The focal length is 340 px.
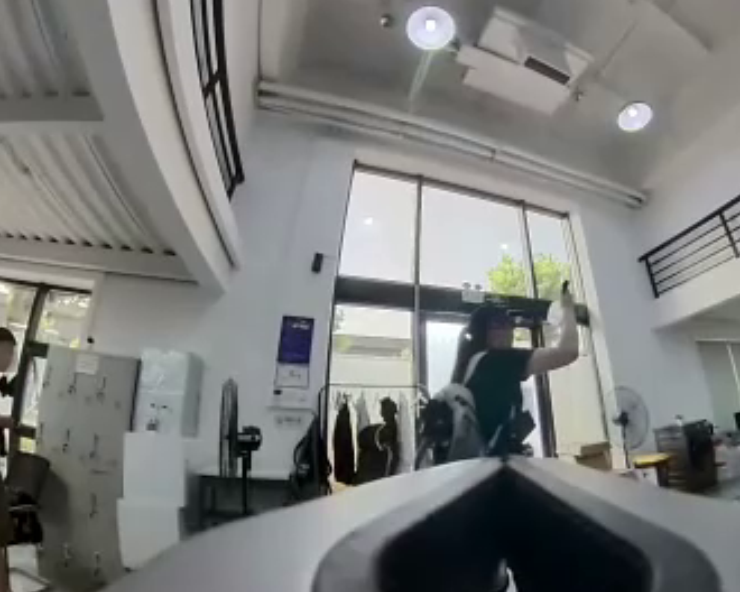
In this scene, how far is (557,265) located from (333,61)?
4.584 meters

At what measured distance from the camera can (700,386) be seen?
12.208 feet

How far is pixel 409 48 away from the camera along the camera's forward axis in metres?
4.230

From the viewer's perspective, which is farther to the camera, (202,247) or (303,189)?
(303,189)

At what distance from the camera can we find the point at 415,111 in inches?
182.54

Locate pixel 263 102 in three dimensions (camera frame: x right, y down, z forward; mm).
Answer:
(-1471, -2388, 4160)

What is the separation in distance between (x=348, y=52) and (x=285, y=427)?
4.801 metres

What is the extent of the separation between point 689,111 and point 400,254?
17.423 feet

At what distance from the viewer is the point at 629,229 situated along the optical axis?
4762 millimetres

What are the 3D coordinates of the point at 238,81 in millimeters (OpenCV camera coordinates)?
(-1536, -2221, 3443)

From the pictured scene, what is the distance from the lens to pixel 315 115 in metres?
4.266

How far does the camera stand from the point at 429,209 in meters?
4.628

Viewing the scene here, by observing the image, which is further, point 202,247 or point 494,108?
point 494,108

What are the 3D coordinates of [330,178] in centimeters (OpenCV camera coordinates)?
(-53.8, -146.3, 432.3)

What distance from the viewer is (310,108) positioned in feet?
13.729

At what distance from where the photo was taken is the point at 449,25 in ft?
10.156

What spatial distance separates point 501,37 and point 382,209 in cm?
265.0

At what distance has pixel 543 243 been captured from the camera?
4.740m

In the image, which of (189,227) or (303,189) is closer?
(189,227)

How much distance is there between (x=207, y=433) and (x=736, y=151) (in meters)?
7.416

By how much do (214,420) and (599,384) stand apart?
15.250 ft
